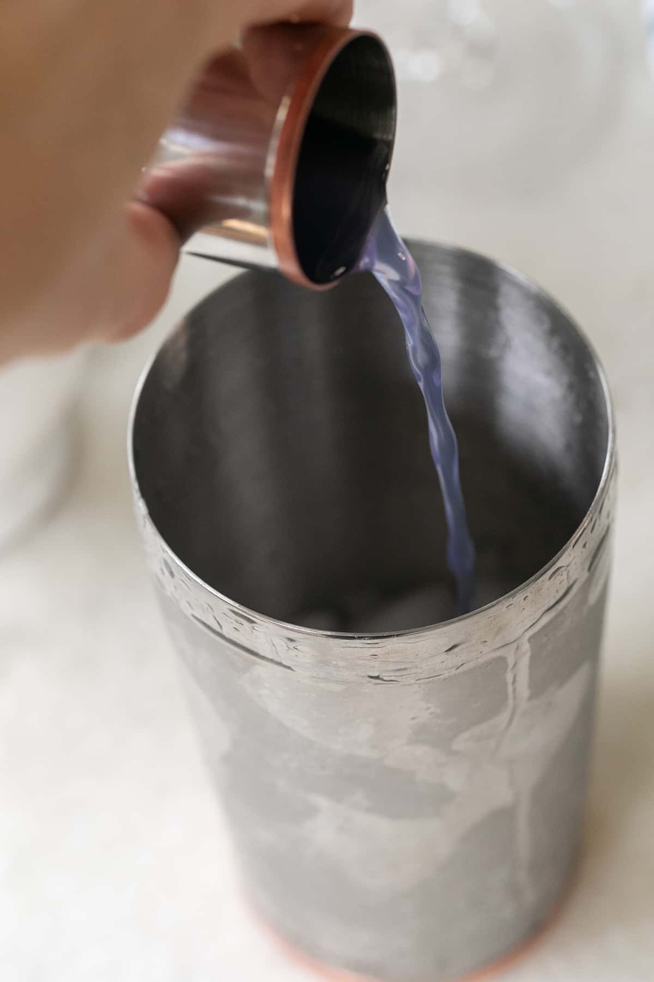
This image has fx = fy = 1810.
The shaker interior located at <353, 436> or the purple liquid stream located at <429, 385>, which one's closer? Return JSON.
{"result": "purple liquid stream"}
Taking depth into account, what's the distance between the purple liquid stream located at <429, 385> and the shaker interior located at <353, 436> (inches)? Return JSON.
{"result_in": 2.0}
